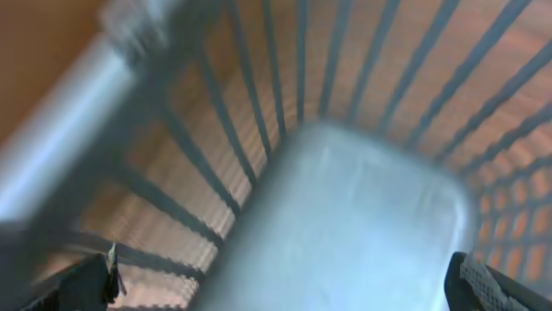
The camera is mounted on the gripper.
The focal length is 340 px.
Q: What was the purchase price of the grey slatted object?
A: The photo cannot show that.
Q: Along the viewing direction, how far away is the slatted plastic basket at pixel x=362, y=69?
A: Somewhere near 328 millimetres.
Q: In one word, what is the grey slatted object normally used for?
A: Storage
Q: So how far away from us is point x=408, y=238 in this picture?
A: Estimated at 344 millimetres.
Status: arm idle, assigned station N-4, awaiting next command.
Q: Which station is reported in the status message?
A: Station N-4
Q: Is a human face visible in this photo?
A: No, none is visible.
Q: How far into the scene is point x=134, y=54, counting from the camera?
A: 141 millimetres from the camera.
